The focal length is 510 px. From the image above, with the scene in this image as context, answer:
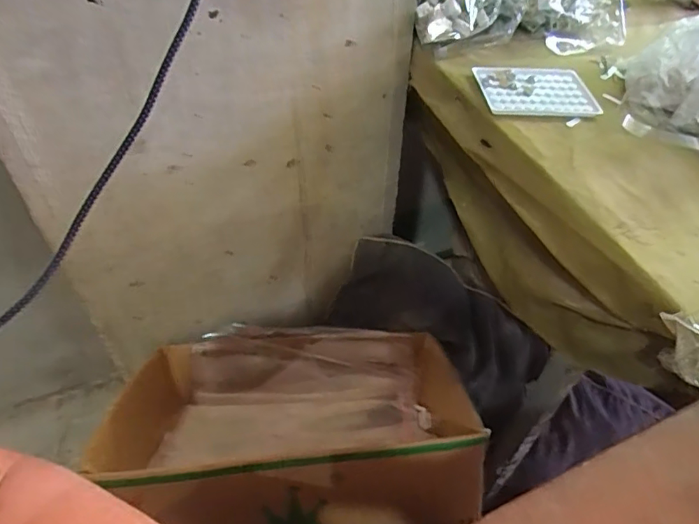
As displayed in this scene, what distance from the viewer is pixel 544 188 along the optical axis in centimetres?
46.8

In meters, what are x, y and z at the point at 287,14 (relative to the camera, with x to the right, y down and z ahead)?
(-0.064, -0.259, 0.529)

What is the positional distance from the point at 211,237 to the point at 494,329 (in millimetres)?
459

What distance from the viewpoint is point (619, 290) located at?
398mm

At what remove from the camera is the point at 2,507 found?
0.286 m

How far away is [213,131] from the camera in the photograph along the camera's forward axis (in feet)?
1.958

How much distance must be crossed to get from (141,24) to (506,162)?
0.389m

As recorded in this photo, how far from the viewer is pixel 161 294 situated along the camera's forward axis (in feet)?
2.459

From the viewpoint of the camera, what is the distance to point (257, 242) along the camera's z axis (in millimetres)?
749

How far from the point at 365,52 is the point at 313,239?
29.5cm

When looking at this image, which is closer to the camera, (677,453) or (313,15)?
(677,453)

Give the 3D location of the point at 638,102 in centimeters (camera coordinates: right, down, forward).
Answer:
(33.5, -18.5, 55.2)

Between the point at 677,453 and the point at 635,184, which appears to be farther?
the point at 635,184

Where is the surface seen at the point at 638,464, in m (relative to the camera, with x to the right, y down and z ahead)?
(0.188, 0.131, 0.325)

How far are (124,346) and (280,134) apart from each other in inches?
15.83

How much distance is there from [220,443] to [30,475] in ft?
1.679

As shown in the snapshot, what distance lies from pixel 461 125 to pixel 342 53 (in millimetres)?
169

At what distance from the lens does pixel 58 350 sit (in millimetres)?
1066

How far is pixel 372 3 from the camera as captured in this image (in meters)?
0.590

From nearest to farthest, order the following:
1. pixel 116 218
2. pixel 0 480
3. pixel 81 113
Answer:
pixel 0 480, pixel 81 113, pixel 116 218

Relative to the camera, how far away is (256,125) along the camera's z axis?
604mm

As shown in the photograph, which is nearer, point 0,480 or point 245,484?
point 0,480

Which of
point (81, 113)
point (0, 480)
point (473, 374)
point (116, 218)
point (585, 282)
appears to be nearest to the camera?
point (0, 480)
